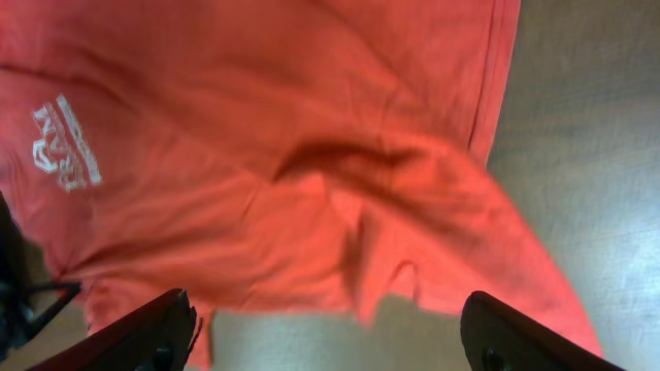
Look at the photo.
Prompt: Estimate the distance from the fingertips to the fabric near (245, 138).
Response: 8.9 inches.

